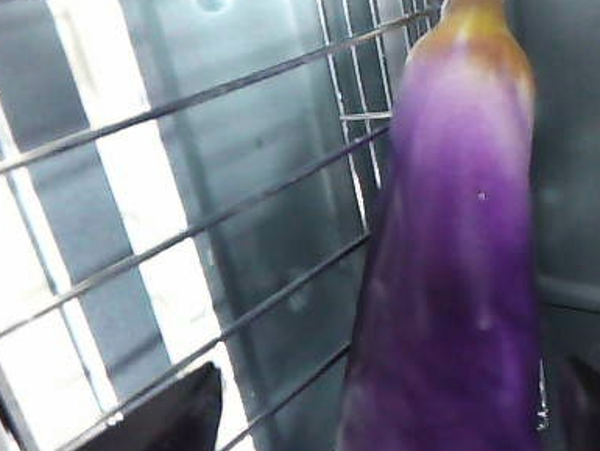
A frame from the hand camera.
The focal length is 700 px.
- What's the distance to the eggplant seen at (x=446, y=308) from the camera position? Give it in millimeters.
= 130
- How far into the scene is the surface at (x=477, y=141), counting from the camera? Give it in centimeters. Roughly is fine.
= 14
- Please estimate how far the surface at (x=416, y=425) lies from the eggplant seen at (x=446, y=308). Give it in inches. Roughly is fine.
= 1
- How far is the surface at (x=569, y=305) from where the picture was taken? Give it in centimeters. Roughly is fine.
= 30
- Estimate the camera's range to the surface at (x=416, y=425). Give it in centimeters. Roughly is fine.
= 13
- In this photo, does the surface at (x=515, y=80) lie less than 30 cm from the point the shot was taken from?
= Yes
